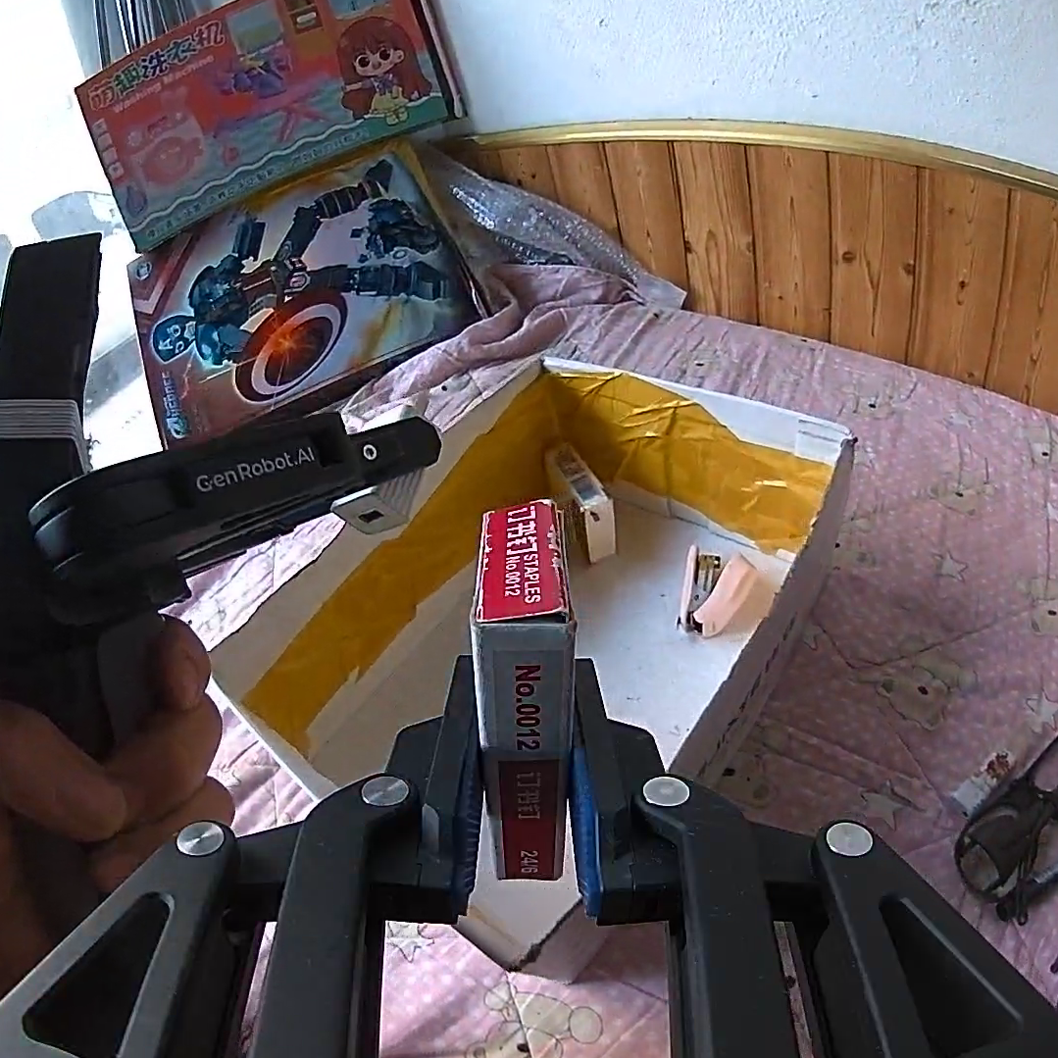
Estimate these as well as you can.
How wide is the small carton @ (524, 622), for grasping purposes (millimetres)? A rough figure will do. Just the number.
14

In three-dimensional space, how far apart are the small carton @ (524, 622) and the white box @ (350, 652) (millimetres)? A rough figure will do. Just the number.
308

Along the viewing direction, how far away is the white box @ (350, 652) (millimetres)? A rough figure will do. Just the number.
363

